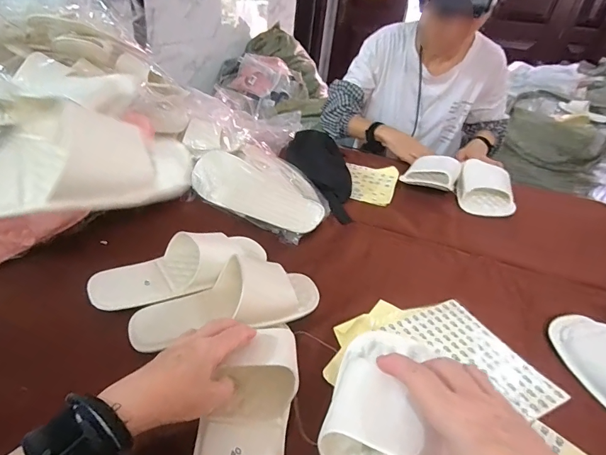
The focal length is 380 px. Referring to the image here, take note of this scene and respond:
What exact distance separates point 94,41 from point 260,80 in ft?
6.86

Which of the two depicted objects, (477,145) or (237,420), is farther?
(477,145)

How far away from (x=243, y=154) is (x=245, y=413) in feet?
1.77

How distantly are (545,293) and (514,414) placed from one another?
0.44 m

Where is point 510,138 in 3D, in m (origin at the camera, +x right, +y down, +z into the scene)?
(1.227, -0.536, 2.402)

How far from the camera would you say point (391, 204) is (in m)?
0.83

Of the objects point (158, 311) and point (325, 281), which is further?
point (325, 281)

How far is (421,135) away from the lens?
3.766 feet

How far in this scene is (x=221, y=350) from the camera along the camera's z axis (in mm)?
354

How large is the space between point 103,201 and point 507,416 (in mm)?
396

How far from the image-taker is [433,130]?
1.14 metres

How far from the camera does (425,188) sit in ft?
2.94

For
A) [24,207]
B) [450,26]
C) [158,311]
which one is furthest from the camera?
[450,26]

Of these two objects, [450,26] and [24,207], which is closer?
[24,207]

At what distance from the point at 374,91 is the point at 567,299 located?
74.6 cm

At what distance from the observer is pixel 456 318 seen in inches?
21.76

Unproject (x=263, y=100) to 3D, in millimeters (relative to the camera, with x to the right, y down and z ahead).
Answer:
(-290, -920, 2721)

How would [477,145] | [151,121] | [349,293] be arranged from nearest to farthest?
[349,293]
[151,121]
[477,145]

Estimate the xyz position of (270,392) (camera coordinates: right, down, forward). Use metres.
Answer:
(-0.036, 0.178, 0.411)

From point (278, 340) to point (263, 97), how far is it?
8.326 feet

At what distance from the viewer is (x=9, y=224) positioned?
0.34m

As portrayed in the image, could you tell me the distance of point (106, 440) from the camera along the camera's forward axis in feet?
0.89

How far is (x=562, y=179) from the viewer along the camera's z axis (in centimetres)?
236.1
